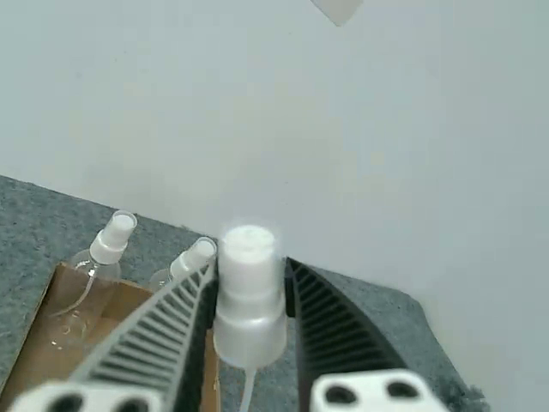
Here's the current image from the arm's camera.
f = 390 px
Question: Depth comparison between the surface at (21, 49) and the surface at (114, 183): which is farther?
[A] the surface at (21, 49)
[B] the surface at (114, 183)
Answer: B

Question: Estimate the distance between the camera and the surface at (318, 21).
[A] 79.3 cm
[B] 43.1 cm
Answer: B

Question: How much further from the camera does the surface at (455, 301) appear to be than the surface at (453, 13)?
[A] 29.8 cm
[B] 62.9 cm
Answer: A

